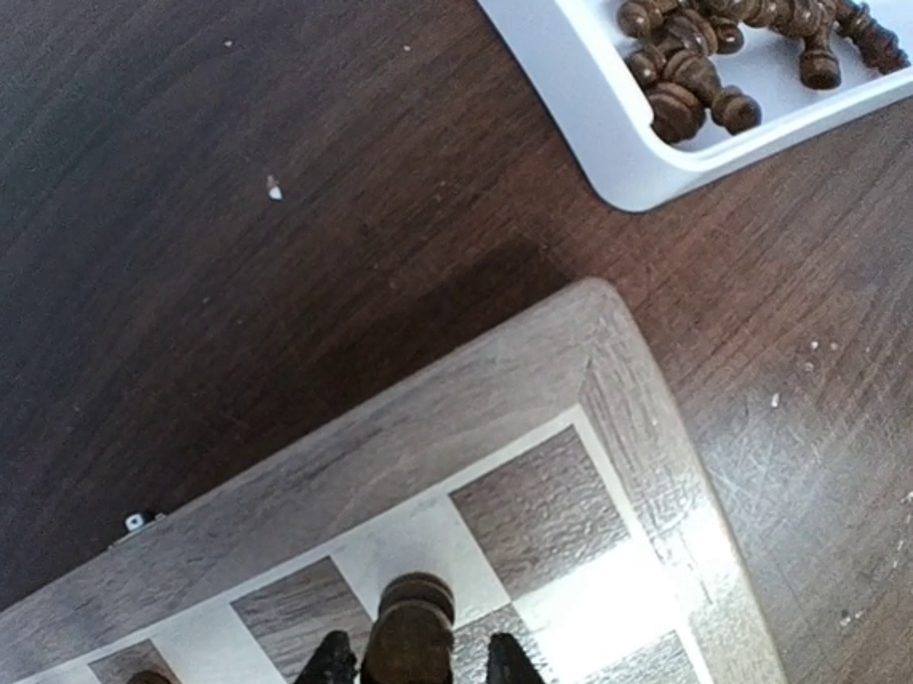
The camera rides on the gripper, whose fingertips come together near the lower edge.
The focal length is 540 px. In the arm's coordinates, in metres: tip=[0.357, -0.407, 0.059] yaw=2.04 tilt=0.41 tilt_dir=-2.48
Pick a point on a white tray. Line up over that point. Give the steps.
White tray: pixel (558, 27)
Spot straight below the gripper: (422, 657)
Offset right in the picture: about 0.028 m
Offset up in the picture: about 0.127 m
Picture right, in the arm's axes = (cos(yaw), sin(yaw)) = (cos(2.04), sin(2.04)) = (-0.452, 0.892)
Picture up, in the arm's axes = (-sin(yaw), cos(yaw)) = (-0.892, -0.452)
Move = offset right * picture right + offset up * picture up = 0.028 * (-0.452, 0.892) + 0.127 * (-0.892, -0.452) = (-0.126, -0.032) m
Goal = tip + move = (0.357, -0.407) + (-0.126, -0.032) = (0.231, -0.439) m
Length of the move = sqrt((-0.126)^2 + (-0.032)^2) = 0.130 m
Lined up already (within 0.02 m)? 0.130 >= 0.02, so no
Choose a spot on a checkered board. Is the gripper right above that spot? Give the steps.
Checkered board: pixel (534, 531)
Spot straight below the gripper: (422, 657)
Offset right in the picture: about 0.022 m
Offset up in the picture: about 0.019 m
Picture right, in the arm's axes = (cos(yaw), sin(yaw)) = (cos(2.04), sin(2.04)) = (-0.452, 0.892)
Picture up, in the arm's axes = (-sin(yaw), cos(yaw)) = (-0.892, -0.452)
Move = offset right * picture right + offset up * picture up = 0.022 * (-0.452, 0.892) + 0.019 * (-0.892, -0.452) = (-0.027, 0.011) m
Goal = tip + move = (0.357, -0.407) + (-0.027, 0.011) = (0.330, -0.396) m
Length of the move = sqrt((-0.027)^2 + 0.011^2) = 0.029 m
Lined up (within 0.02 m)? 0.029 >= 0.02, so no
